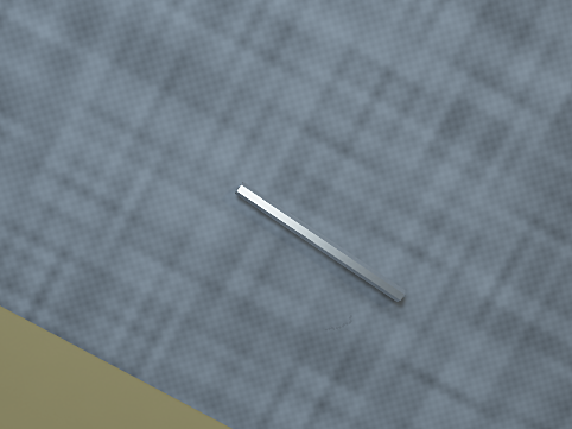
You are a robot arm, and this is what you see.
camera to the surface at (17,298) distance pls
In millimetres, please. The surface at (17,298) appears at a camera distance of 189 millimetres.
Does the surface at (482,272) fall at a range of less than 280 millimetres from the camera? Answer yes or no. Yes
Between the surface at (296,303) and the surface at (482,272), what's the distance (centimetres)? From the surface at (296,303) to the surface at (482,272) it is 5.3 centimetres.
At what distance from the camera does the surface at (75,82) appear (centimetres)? The estimated depth of the surface at (75,82) from the camera is 18.5 centimetres.
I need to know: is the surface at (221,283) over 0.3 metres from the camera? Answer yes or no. No
